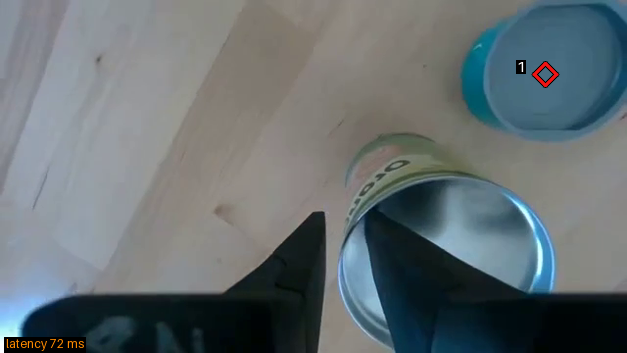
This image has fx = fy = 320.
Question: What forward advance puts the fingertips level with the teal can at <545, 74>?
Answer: Approx. 0.057 m.

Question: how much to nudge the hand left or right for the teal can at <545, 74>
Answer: It's 0.096 m to the right.

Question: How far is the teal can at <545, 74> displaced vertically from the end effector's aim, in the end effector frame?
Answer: It's 0.049 m up.

